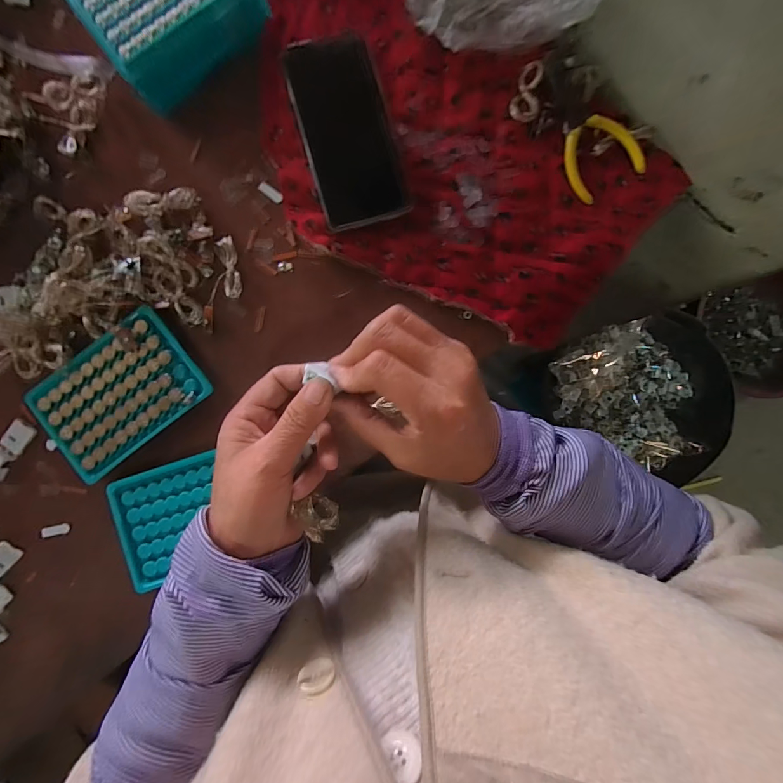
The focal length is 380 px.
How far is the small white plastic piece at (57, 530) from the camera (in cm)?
32.8
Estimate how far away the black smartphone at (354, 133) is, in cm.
32.6
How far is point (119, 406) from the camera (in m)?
0.32
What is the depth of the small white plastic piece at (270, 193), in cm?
33.8
